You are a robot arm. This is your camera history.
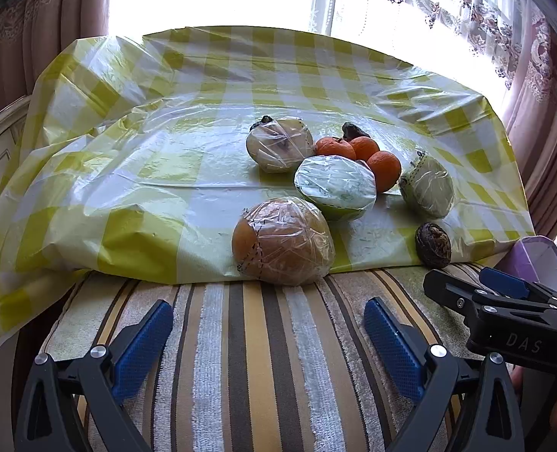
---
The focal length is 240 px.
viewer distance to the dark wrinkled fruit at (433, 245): 15.8 cm.
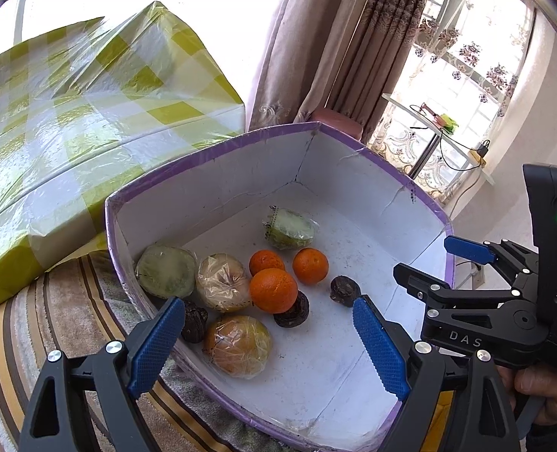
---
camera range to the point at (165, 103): 26.1 cm.
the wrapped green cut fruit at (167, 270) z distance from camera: 20.0 cm.
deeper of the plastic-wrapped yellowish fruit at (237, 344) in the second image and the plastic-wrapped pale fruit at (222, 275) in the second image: The plastic-wrapped pale fruit.
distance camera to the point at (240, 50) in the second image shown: 80.9 cm.
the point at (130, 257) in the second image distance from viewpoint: 19.1 cm.
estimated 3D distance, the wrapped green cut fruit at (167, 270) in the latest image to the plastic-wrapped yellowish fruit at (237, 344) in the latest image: 9.4 cm.
